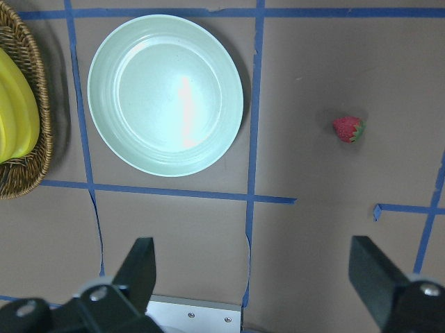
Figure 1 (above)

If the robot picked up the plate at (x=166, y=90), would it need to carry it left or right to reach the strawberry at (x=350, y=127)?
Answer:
Right.
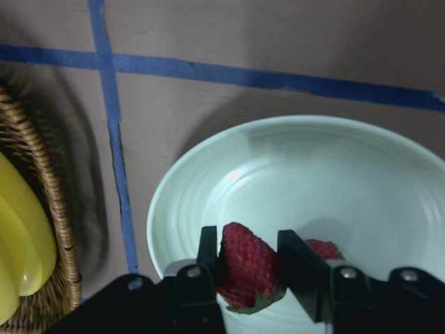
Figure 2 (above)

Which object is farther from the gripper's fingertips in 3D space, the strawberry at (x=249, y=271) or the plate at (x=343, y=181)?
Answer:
The plate.
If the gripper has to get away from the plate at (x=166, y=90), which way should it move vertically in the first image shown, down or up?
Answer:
Down.
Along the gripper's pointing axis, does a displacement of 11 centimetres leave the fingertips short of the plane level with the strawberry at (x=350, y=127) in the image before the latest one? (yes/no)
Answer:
Yes.
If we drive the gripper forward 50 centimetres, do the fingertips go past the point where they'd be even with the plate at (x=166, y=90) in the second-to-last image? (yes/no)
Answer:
Yes.
